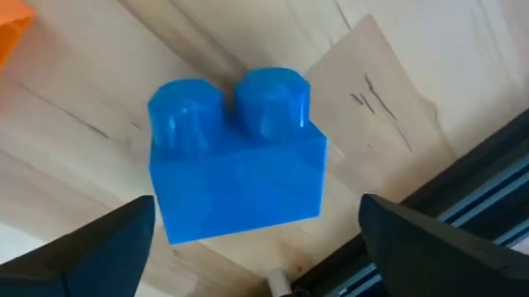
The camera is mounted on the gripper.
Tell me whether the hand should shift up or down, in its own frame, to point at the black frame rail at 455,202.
Down.
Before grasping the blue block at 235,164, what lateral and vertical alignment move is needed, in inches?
0.3in left, 0.6in up.
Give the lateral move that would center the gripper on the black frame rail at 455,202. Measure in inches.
4.6in right.
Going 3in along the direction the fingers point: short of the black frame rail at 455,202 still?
No.
